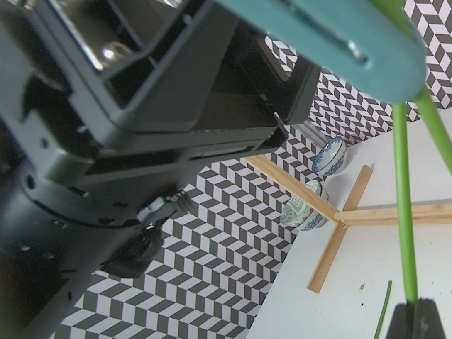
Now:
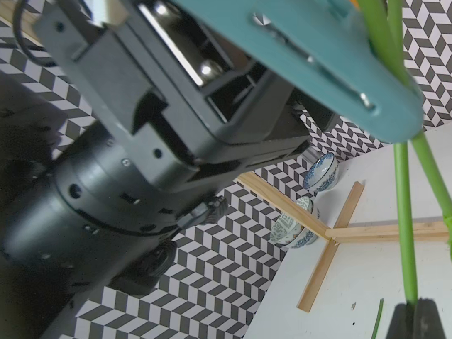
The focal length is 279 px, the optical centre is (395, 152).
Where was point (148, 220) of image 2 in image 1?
moved
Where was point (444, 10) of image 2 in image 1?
out of view
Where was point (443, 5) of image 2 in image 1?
out of view
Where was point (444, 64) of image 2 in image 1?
out of view
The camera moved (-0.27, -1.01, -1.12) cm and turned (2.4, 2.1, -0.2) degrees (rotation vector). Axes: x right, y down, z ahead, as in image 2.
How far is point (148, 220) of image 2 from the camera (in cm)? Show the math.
In image 1: it moved, so can't triangulate
Depth ≈ 13.4 cm
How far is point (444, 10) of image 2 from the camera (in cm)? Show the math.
In image 1: out of view, so can't triangulate
Depth ≈ 46.0 cm
